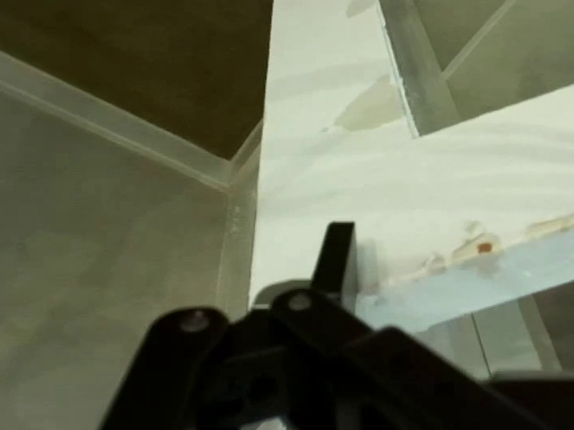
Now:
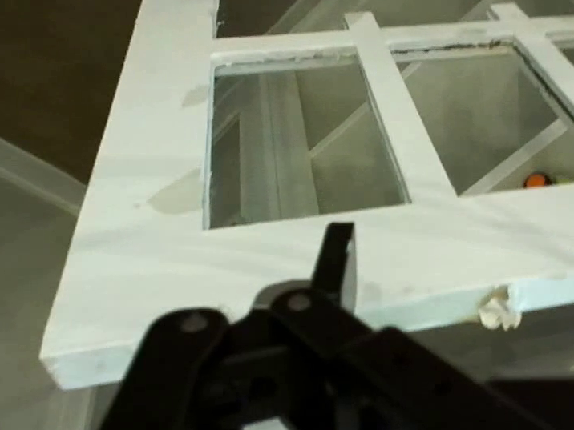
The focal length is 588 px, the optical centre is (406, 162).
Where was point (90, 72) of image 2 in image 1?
[206, 34]
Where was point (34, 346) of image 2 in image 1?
hidden
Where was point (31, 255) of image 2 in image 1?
[170, 226]
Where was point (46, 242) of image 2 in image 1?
[183, 212]
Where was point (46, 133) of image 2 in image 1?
[171, 104]
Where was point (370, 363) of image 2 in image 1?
on the gripper
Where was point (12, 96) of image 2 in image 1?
[136, 68]
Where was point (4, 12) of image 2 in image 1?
out of view
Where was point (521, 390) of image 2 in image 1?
on the gripper
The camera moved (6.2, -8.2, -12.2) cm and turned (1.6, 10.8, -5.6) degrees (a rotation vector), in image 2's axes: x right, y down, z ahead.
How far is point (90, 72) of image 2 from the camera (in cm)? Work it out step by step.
Same point in image 1: (206, 34)
Lens distortion: small
Corrected for the turn = (206, 34) rotated by (-1.6, -10.8, 5.6) degrees = (89, 15)
Parallax in y = 15 - 72 = -57 px
Pixels from centre = 15 - 162 = -147 px
Depth = (focal length * move down - pixels from centre * move ahead) / parallax = (588 * (-8.2) - (-147) * (-12.2)) / (-57) = (-4821.6 - 1793.4) / (-57) = -6615 / (-57) = 116.1 cm
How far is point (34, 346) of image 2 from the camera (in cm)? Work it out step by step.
Same point in image 1: hidden, so can't triangulate
Depth by eye ≈ 98.8 cm
